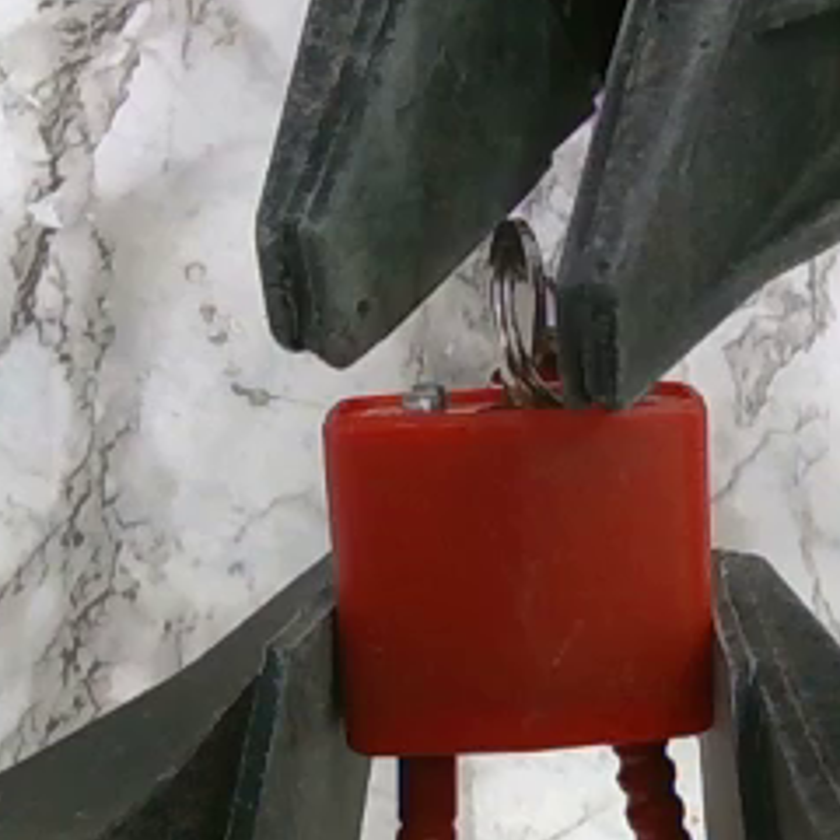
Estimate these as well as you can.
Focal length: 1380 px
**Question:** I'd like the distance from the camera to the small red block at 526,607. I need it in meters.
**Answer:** 0.116 m.

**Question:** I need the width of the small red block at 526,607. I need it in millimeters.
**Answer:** 32 mm

